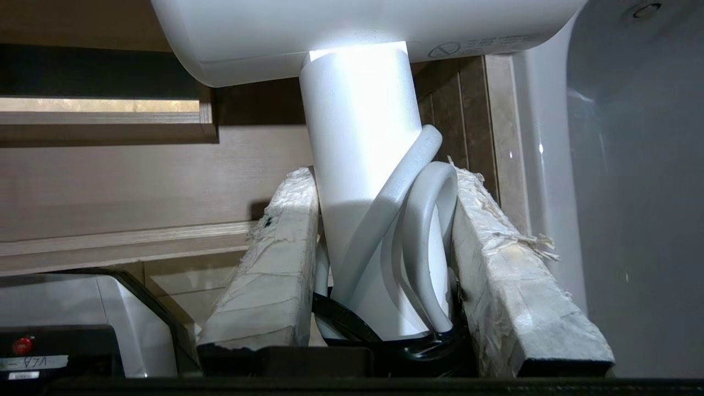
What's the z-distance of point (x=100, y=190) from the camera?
0.581 m

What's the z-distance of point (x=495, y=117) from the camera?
0.436 m

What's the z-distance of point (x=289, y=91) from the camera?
0.741 m

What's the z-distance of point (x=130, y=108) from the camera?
0.602 m

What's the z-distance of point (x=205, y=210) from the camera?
0.640 m

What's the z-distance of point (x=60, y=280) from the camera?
0.599 m

